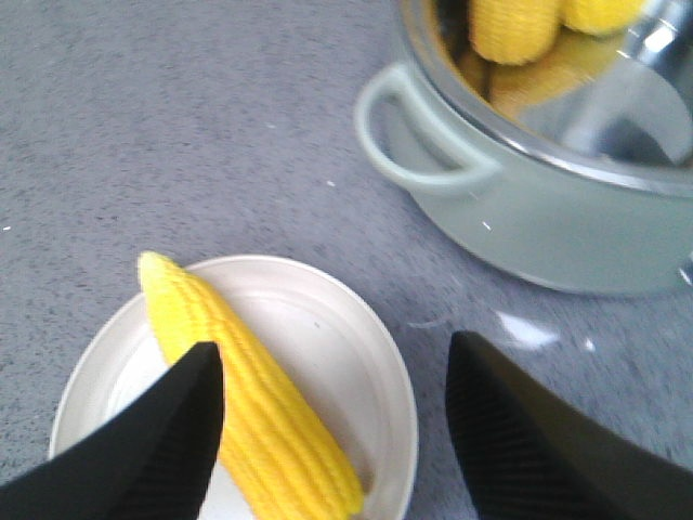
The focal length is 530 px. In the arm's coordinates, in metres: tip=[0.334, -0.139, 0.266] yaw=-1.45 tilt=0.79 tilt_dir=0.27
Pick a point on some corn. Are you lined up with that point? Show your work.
Corn: at (511, 31)
Spot straight below the gripper: (377, 425)
Error right in the image ≈ 0.083 m
Error up in the image ≈ 0.199 m
Image right, in the arm's axes = (cos(yaw), sin(yaw)) = (cos(-1.45), sin(-1.45)) = (0.121, -0.993)
Image up, in the arm's axes = (-sin(yaw), cos(yaw)) = (0.993, 0.121)
Move = error right · image right + error up · image up = 0.083 · (0.121, -0.993) + 0.199 · (0.993, 0.121) = (0.208, -0.058) m
Target = tip + move = (0.334, -0.139) + (0.208, -0.058) = (0.542, -0.197) m
Distance to move = √(0.208² + (-0.058)²) = 0.216 m
Lined up (within 0.02 m)? 0.216 ≥ 0.02, so no
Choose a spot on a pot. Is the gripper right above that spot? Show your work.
Pot: at (564, 189)
Spot straight below the gripper: (377, 425)
Error right in the image ≈ 0.083 m
Error up in the image ≈ 0.083 m
Image right, in the arm's axes = (cos(yaw), sin(yaw)) = (cos(-1.45), sin(-1.45)) = (0.121, -0.993)
Image up, in the arm's axes = (-sin(yaw), cos(yaw)) = (0.993, 0.121)
Move = error right · image right + error up · image up = 0.083 · (0.121, -0.993) + 0.083 · (0.993, 0.121) = (0.092, -0.072) m
Target = tip + move = (0.334, -0.139) + (0.092, -0.072) = (0.426, -0.211) m
Distance to move = √(0.092² + (-0.072)²) = 0.117 m
Lined up (within 0.02 m)? 0.117 ≥ 0.02, so no
